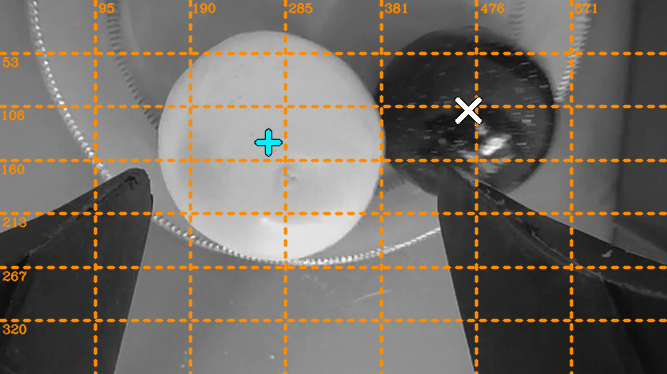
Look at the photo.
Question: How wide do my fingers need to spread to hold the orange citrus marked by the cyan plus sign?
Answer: 0.072 metres

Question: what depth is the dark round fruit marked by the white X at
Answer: 0.170 metres

